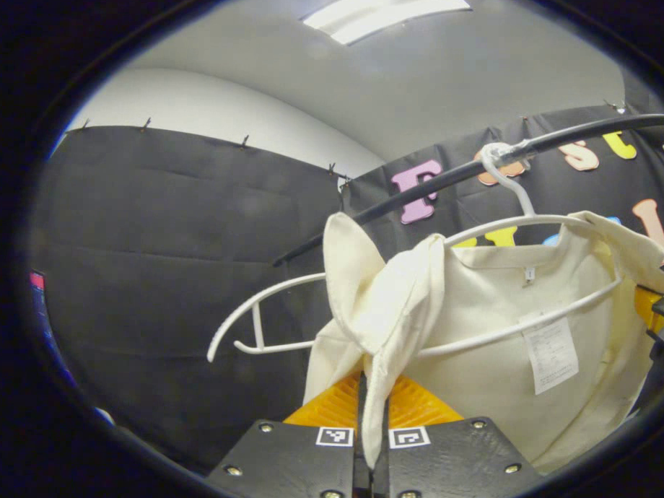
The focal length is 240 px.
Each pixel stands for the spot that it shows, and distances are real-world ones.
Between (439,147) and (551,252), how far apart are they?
3.792 feet

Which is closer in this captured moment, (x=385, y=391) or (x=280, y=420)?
(x=385, y=391)

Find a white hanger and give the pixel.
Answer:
[530,220]

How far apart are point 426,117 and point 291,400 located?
297.7cm

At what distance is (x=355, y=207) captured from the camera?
1332mm

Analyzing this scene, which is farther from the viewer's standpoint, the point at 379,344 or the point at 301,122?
the point at 301,122

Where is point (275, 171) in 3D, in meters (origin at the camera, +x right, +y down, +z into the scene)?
(-0.336, -0.496, 1.225)

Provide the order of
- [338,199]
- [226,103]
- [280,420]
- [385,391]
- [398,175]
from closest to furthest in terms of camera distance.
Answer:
[385,391] < [280,420] < [398,175] < [338,199] < [226,103]

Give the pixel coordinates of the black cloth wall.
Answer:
[162, 228]

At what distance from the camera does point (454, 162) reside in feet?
3.120

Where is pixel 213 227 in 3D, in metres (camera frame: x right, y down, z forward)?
(-0.499, -0.101, 0.870)

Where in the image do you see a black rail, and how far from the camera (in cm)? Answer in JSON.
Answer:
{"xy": [416, 192], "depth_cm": 24.9}

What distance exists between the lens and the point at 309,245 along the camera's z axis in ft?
1.381

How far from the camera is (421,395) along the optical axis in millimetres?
92

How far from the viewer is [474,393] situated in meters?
0.125

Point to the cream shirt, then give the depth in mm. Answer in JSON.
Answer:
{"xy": [487, 337], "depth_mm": 138}

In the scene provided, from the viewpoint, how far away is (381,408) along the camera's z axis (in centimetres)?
8.4

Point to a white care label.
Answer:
(551, 355)

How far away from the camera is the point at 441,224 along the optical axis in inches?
36.43

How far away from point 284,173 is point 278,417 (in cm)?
135.8

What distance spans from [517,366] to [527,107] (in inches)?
113.60

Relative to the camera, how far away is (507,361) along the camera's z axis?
124 mm
